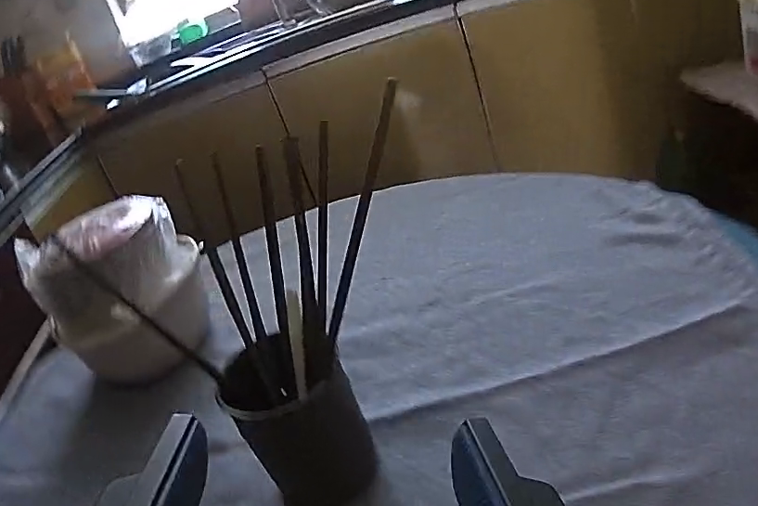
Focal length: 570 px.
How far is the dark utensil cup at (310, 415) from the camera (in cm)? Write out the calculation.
Physical span ≈ 7.2 cm
Edges: (254, 452), (351, 389)
Apparent span = √((351 − 254)² + (452 − 389)²) = 116 px
Distance from the camera = focal length × physical span ÷ apparent span = 570 × 7.2 ÷ 116 = 35.4 cm
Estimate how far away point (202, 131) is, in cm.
118.6
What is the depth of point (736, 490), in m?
0.255
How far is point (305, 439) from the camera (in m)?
0.329
